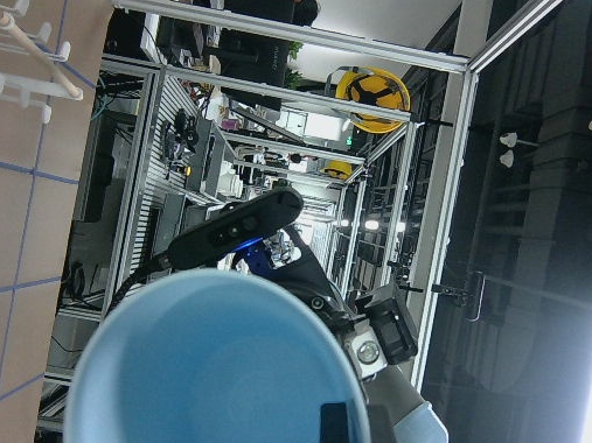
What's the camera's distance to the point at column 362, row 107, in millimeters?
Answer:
1933 mm
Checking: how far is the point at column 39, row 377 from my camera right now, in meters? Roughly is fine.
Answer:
1.31 m
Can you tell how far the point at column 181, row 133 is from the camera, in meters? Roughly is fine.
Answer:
2.30 m
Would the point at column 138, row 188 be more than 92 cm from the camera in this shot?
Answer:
Yes
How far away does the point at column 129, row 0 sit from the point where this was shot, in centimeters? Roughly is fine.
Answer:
138 cm
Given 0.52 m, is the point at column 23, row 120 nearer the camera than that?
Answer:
No
